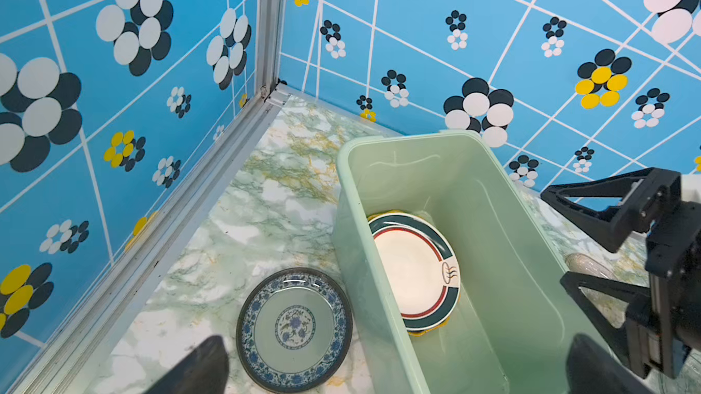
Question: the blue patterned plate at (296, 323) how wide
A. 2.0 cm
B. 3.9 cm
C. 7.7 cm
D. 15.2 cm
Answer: D

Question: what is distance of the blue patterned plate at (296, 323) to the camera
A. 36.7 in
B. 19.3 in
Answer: B

